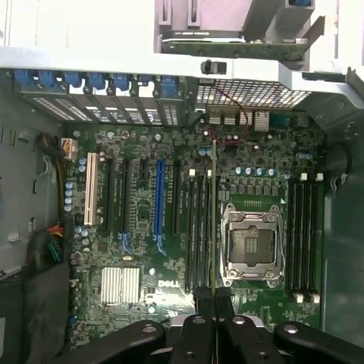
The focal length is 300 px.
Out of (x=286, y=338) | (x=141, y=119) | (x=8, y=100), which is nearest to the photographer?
(x=286, y=338)

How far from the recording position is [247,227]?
0.36 m

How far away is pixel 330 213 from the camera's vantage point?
1.178 feet

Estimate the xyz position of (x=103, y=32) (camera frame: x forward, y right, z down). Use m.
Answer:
(0.399, -0.103, -0.198)

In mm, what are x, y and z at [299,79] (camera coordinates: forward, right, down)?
(239, 96, -84)

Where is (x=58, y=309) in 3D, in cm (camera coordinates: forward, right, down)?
(31.7, -12.9, 13.3)

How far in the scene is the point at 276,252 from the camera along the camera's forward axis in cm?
36.2

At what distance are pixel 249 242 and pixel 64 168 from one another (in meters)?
0.24

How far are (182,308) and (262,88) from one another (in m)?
0.27

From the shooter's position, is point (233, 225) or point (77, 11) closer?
point (233, 225)

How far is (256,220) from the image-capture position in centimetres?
36.4

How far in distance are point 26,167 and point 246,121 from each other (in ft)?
0.78

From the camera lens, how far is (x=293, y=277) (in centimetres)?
36.2

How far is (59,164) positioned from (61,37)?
0.17m

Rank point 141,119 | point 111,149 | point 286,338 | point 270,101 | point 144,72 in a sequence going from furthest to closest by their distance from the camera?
point 111,149 → point 141,119 → point 270,101 → point 144,72 → point 286,338

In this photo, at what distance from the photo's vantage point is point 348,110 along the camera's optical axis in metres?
0.26

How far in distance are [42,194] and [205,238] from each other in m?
0.19

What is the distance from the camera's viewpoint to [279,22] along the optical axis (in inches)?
15.06

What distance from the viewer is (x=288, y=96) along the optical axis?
11.71 inches

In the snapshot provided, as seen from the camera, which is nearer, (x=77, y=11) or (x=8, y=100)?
(x=8, y=100)

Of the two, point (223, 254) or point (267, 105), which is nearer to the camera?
point (267, 105)

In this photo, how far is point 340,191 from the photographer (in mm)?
338

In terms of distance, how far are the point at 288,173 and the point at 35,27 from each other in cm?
38.0
